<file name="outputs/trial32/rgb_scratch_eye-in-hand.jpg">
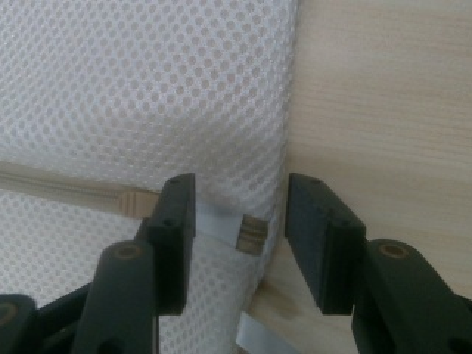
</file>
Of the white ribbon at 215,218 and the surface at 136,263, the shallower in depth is the surface at 136,263.
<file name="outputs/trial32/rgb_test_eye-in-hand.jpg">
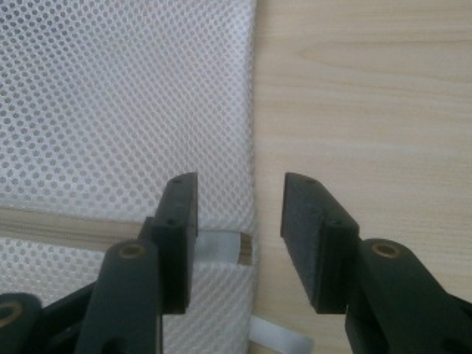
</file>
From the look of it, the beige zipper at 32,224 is 13.7cm from the camera.
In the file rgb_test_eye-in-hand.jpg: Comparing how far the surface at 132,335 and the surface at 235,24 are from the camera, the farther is the surface at 235,24.
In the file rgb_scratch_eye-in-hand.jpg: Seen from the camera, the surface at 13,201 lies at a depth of 11.5cm.
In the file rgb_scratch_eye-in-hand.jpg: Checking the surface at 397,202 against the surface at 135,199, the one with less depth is the surface at 135,199.
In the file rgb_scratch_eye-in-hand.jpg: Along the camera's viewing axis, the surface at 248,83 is 9.4cm out.
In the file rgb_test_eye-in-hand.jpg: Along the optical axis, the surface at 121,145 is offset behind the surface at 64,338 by 10.3cm.
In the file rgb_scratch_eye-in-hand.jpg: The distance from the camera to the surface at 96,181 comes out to 10.6cm.
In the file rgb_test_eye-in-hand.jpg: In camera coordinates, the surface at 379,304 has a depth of 6.0cm.
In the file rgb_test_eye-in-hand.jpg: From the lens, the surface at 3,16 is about 17.4cm away.
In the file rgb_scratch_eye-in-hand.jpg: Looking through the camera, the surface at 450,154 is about 12.2cm away.
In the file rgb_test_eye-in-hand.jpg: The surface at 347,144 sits 17.4cm from the camera.
